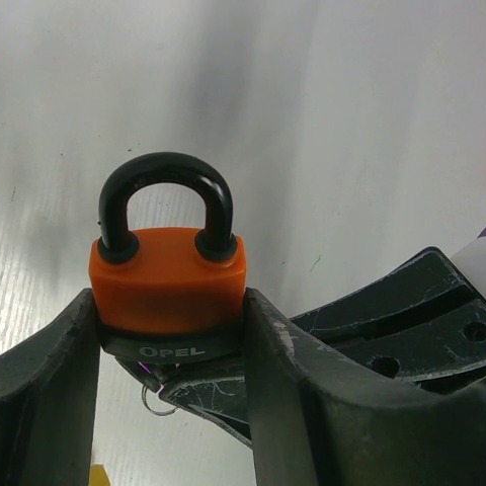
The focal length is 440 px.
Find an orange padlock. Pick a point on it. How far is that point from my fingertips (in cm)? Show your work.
Where the fingertips would meet: at (174, 299), depth ~ 14.9 cm
Orange padlock: at (165, 270), depth ~ 11.5 cm
Ahead = object depth - fingertip depth = 11.5 - 14.9 = -3.4 cm
Right of the fingertips ~ -0.2 cm
Down from the fingertips ~ -1.2 cm
Total distance = sqrt(ahead**2 + right**2 + down**2) = sqrt((-3.4)**2 + (-0.2)**2 + (-1.2)**2) = 3.6 cm
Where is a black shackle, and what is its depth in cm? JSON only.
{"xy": [159, 167], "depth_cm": 9.9}
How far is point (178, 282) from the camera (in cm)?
11.3
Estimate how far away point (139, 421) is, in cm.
30.6
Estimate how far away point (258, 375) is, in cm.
10.9
